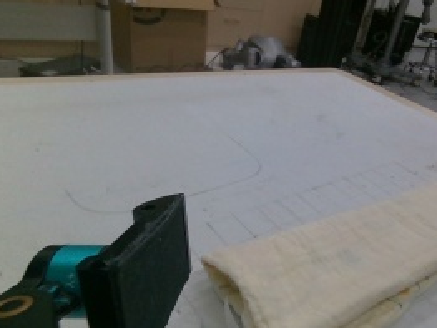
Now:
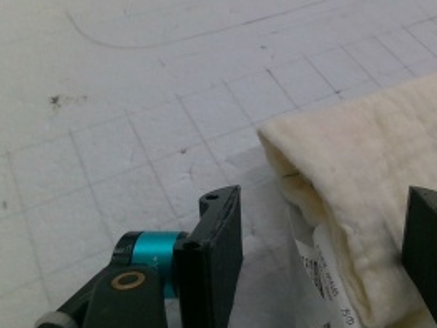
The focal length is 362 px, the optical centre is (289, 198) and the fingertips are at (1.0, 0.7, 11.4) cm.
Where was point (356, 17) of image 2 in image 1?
[266, 189]
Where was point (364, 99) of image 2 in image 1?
[270, 239]
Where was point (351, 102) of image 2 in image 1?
[262, 241]
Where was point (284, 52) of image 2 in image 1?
[219, 212]
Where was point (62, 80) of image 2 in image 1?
[64, 236]
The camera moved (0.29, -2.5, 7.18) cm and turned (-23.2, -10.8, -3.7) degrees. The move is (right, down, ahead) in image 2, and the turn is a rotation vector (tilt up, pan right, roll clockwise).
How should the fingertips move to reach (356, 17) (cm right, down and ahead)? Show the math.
Same point in image 1: (266, 189)
Lens distortion: small
Without the rotation = (266, 189) rotated by (23.2, 10.8, 3.7) degrees = (342, 32)
Parallax in y = 32 − 17 = 15 px
Pixels from centre = 32 − 198 = -166 px
Depth = (focal length × move down − pixels from centre × move ahead) / parallax = (362 × (-2.5) − (-166) × 7.18) / 15 = (-905 − (-1191.88)) / 15 = 286.88 / 15 = 19.1 cm
Right of the camera = (x − centre x) × depth / focal length = (356 − 289) × 19.1 / 362 = 3.5 cm
Down from the camera = (y − centre y) × depth / focal length = (17 − 198) × 19.1 / 362 = -9.6 cm
From the fingertips = (right, down, depth) − fingertips = (3.5, -9.6, 19.1) − (1.0, 0.7, 11.4) = (2.5, -10.3, 7.7) cm
If I closed now, would that point be between the fingertips? no
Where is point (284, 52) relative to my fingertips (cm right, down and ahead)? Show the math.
Same point in image 1: (219, 212)
Lens distortion: small
Without the rotation = (219, 212) rotated by (23.2, 10.8, 3.7) degrees = (291, 57)
Parallax in x = 291 − 284 = 7 px, too small to triangulate
Depth ≈ 16.1 cm
Right of the camera = (x − centre x) × depth / focal length = (284 − 289) × 16.1 / 362 = -0.2 cm
Down from the camera = (y − centre y) × depth / focal length = (52 − 198) × 16.1 / 362 = -6.5 cm
From the fingertips = (right, down, depth) − fingertips = (-0.2, -6.5, 16.1) − (1.0, 0.7, 11.4) = (-1.2, -7.2, 4.7) cm
If I closed now, would that point be between the fingertips? no
